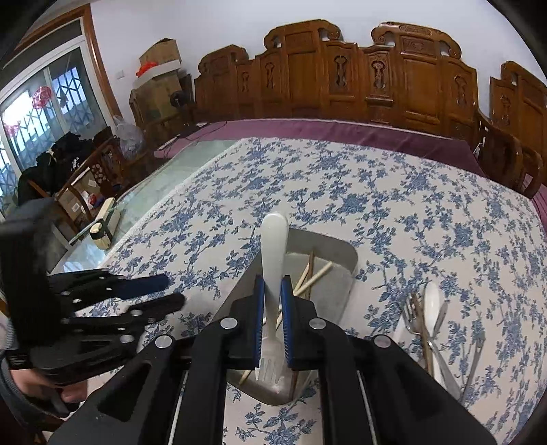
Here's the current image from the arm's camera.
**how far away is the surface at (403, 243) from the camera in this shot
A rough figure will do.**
Roughly 11 inches from the viewpoint.

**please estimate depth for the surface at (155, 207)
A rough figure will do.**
That's 21 inches.

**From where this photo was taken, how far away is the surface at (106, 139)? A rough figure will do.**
Close to 34 inches.

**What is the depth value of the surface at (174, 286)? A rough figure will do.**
I'd estimate 13 inches.

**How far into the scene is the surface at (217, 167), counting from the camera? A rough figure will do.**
I'd estimate 24 inches.

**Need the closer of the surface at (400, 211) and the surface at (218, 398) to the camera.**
The surface at (218, 398), I think.

